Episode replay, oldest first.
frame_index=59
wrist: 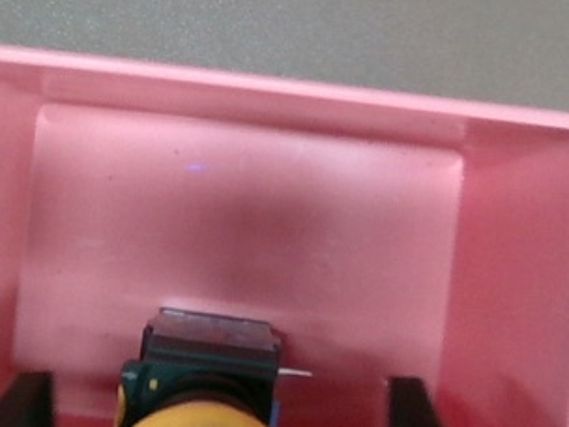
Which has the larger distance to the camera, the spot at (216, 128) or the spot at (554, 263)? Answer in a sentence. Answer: Looking at the spot at (216, 128) and the spot at (554, 263), the one further back is the spot at (216, 128).
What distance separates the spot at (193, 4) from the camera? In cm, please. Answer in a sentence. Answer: As far as I can tell, the spot at (193, 4) is 20.5cm from the camera.
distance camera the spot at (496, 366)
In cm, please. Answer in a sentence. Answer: The distance from the camera to the spot at (496, 366) is 19.1cm.
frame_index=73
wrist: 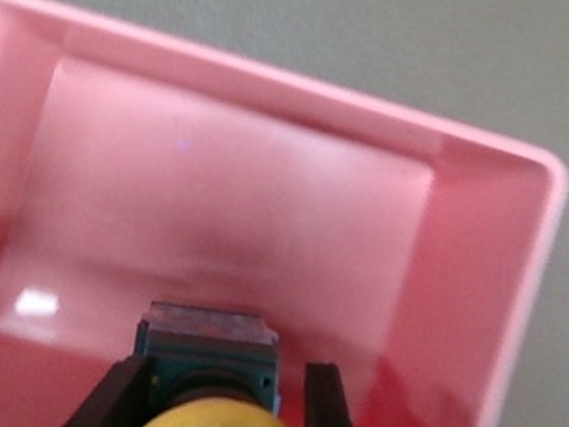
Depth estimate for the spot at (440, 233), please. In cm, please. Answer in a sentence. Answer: From the viewpoint of this photo, the spot at (440, 233) is 22.5cm away.
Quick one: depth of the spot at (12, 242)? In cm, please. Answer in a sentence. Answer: The spot at (12, 242) has a depth from the camera of 22.6cm.
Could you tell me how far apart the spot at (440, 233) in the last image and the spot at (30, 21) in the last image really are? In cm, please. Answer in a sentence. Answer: The estimated distance from the spot at (30, 21) in the last image to the spot at (440, 233) in the last image is 13.3cm.
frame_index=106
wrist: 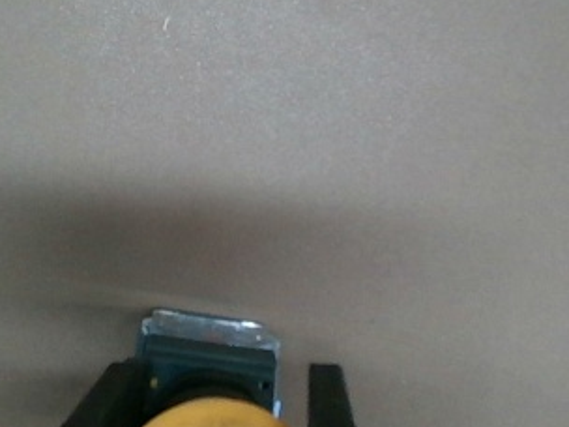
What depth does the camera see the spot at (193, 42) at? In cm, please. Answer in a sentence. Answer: The estimated depth of the spot at (193, 42) from the camera is 19.9cm.
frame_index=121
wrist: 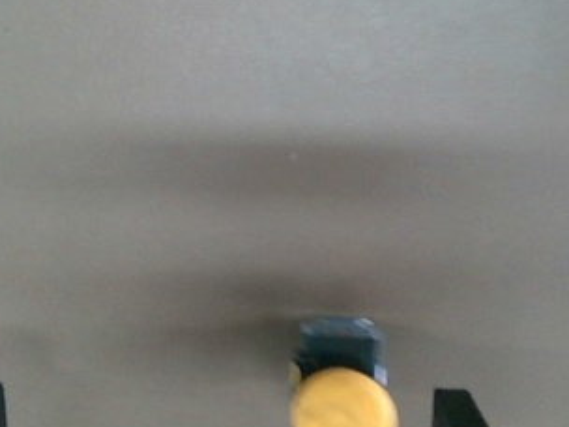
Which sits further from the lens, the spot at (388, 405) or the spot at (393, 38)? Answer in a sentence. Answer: Out of the spot at (393, 38) and the spot at (388, 405), the one further from the camera is the spot at (393, 38).
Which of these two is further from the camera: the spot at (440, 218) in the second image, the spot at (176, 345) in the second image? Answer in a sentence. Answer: Comparing how far the spot at (440, 218) in the second image and the spot at (176, 345) in the second image are from the camera, the farther is the spot at (440, 218) in the second image.
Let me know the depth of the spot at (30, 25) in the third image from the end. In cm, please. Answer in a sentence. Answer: The spot at (30, 25) in the third image from the end has a depth from the camera of 17.5cm.
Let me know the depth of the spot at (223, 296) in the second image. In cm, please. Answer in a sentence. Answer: The camera depth at the spot at (223, 296) in the second image is 23.7cm.
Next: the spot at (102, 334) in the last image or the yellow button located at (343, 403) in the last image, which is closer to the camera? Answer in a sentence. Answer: Between the spot at (102, 334) in the last image and the yellow button located at (343, 403) in the last image, the lens is nearest to the yellow button located at (343, 403) in the last image.
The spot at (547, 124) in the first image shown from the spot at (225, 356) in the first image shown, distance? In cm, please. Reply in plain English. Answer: Straight-line distance, the spot at (547, 124) in the first image shown to the spot at (225, 356) in the first image shown: 9.3cm.
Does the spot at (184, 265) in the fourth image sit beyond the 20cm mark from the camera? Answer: yes
